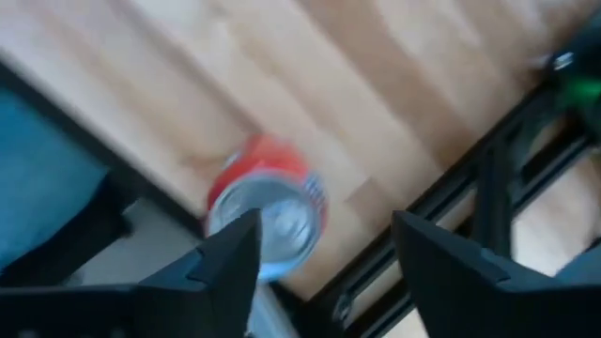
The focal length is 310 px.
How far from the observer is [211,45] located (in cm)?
23.5

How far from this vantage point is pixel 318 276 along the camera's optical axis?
300 mm

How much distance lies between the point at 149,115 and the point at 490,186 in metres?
0.277

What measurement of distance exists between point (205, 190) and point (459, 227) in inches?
9.47

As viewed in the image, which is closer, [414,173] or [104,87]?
[104,87]

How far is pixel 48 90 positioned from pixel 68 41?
4.0 cm

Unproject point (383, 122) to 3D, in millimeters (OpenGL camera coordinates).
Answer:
(68, 42, -268)

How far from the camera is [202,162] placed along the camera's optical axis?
257 mm

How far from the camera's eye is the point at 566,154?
0.277 metres

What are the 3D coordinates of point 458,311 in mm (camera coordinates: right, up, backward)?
(35, -32, -69)

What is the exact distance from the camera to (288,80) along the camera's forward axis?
0.249 metres

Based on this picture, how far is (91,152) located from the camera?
0.243m

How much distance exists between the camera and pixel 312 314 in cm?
28.7

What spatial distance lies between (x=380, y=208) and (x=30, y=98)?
0.299 metres

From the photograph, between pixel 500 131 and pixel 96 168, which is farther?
pixel 500 131

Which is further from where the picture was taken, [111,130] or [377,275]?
[377,275]

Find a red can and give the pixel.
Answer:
[266,207]

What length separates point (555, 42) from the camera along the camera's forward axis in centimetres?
26.9
